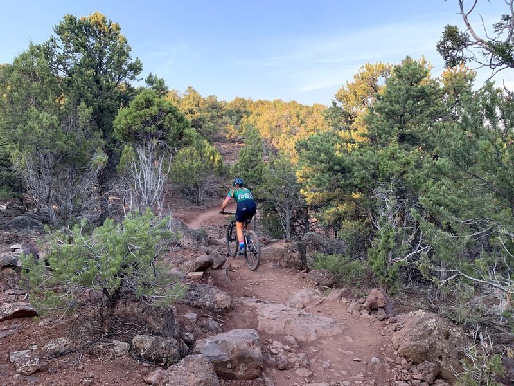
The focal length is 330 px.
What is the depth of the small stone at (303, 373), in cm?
334.4
